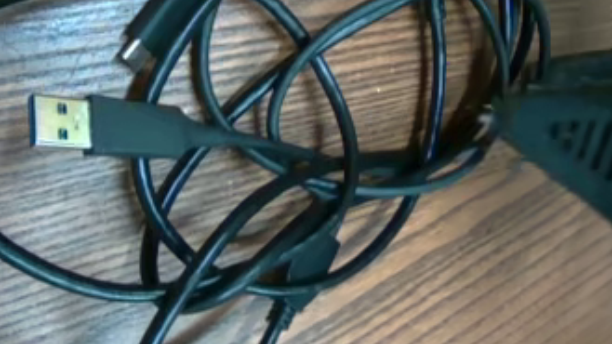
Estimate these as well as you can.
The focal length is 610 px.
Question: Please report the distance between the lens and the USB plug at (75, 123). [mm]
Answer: About 147 mm.

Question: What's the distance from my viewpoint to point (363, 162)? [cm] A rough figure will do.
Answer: I'd say 21 cm.

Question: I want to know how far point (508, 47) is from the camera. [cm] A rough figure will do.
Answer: The camera is 23 cm from point (508, 47).

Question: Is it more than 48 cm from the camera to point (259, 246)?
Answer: no

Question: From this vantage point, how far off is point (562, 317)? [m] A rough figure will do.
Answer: It's about 0.28 m away.

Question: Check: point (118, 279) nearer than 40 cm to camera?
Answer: yes

